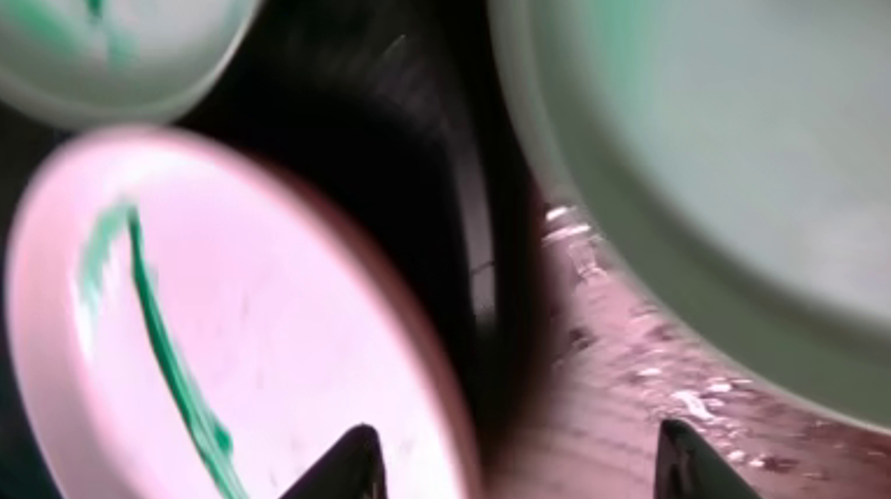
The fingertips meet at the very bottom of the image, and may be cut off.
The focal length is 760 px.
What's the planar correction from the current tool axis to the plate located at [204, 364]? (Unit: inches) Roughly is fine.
left by 4 inches / down by 3 inches

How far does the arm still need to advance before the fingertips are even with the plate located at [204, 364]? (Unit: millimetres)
133 millimetres

